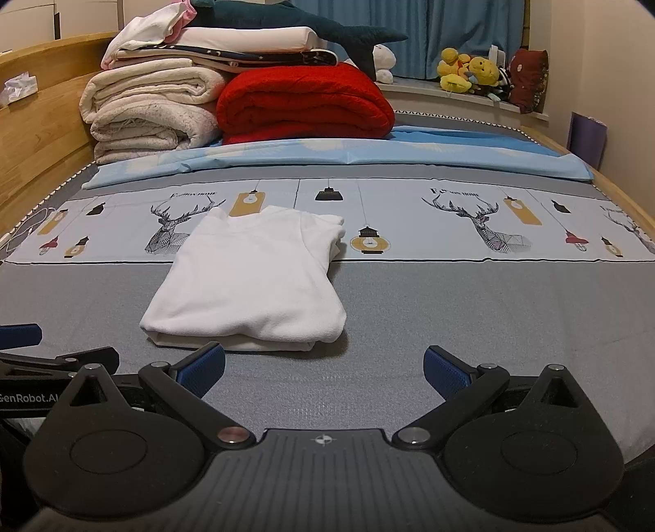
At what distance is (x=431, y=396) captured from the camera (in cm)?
29.0

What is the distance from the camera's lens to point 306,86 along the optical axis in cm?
80.9

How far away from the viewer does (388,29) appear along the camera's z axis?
80.8cm

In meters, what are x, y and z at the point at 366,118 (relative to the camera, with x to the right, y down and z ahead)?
(0.134, -0.501, 0.890)

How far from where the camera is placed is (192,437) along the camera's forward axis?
0.175 ft

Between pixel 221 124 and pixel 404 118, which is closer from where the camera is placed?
pixel 221 124

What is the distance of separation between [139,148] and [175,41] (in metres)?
0.435

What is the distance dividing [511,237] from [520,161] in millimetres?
508

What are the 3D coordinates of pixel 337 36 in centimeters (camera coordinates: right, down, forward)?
(4.7, -87.0, 87.4)

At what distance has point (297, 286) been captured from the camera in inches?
14.03

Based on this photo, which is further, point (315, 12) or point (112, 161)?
point (315, 12)

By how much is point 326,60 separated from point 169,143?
0.613 meters

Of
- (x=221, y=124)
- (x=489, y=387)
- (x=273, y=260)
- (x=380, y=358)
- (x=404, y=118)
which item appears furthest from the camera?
(x=404, y=118)

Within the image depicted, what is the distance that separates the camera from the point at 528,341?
1.092ft

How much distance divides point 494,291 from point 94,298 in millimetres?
640

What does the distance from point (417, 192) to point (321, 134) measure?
1.473ft

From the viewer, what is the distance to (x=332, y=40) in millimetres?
896

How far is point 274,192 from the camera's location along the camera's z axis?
0.663 m

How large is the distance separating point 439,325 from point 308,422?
7.91 inches

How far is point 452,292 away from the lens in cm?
41.0

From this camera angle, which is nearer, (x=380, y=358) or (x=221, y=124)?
(x=380, y=358)

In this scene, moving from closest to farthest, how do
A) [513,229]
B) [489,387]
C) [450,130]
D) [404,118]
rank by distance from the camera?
1. [489,387]
2. [513,229]
3. [450,130]
4. [404,118]

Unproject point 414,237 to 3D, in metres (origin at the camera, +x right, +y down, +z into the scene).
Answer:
(0.156, -0.064, 0.518)
